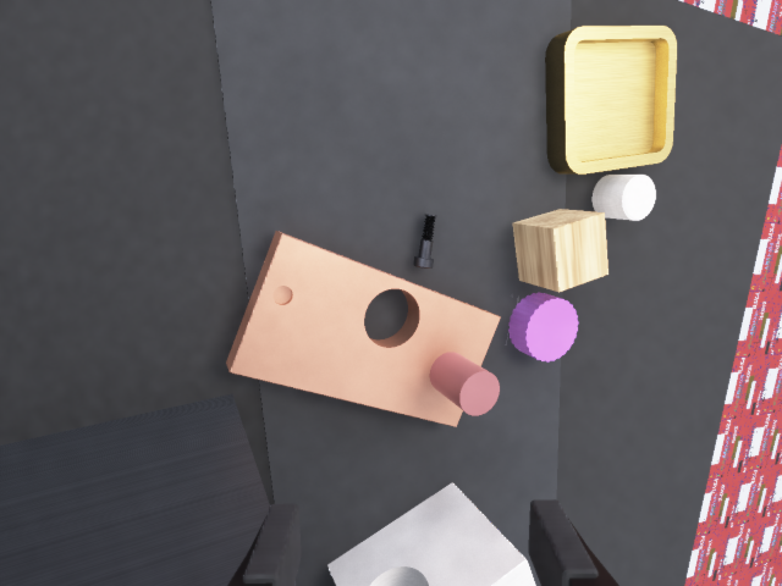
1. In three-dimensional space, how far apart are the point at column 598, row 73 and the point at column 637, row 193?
approximately 3.3in
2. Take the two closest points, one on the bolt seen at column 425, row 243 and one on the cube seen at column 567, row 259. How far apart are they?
approximately 2.5in
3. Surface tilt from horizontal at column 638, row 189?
approximately 0 deg
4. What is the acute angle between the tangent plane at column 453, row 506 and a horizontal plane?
approximately 90 deg
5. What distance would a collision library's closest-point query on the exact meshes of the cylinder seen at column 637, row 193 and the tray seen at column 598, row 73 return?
approximately 0.2in
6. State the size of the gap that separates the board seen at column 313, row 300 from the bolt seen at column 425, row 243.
approximately 0.4in
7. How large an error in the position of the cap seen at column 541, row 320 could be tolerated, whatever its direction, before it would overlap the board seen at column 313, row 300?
approximately 0.8in
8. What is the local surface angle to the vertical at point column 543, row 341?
approximately 90 deg
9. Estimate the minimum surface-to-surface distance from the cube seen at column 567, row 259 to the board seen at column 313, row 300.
approximately 1.3in
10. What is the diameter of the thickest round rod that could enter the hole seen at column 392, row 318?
approximately 1.5in
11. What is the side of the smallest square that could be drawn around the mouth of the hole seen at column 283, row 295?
approximately 0.4in
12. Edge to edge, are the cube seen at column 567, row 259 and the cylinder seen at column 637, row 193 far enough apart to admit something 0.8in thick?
yep
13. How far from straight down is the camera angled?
approximately 27 deg
